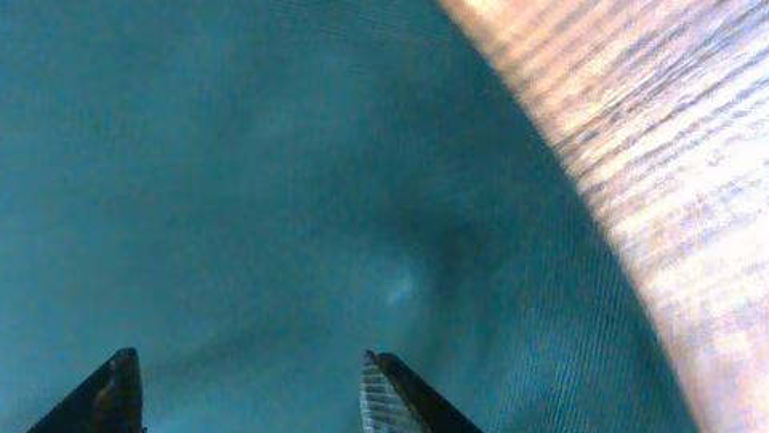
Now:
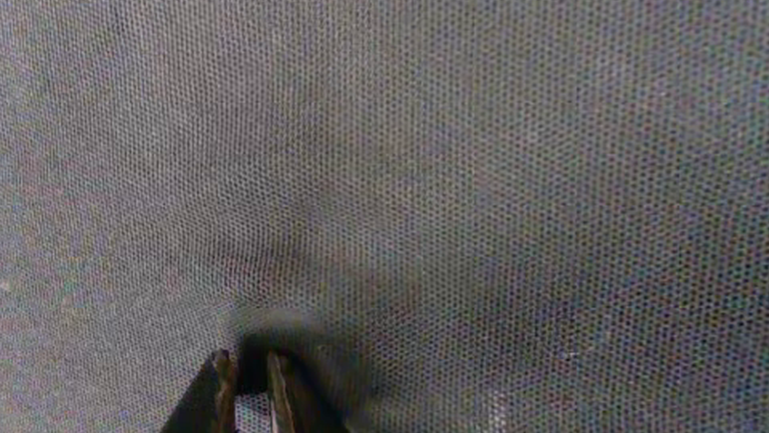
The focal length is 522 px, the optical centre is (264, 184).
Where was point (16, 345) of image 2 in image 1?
out of view
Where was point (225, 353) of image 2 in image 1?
on the gripper
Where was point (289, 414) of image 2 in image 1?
on the gripper
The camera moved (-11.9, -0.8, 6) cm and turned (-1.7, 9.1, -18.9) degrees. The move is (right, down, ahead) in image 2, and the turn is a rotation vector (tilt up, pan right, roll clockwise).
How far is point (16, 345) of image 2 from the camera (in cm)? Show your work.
Same point in image 1: out of view, so can't triangulate
Depth by eye ≈ 11.9 cm
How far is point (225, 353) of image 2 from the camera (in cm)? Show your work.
Same point in image 1: it moves with the camera, so can't triangulate
Depth by eye ≈ 8.8 cm
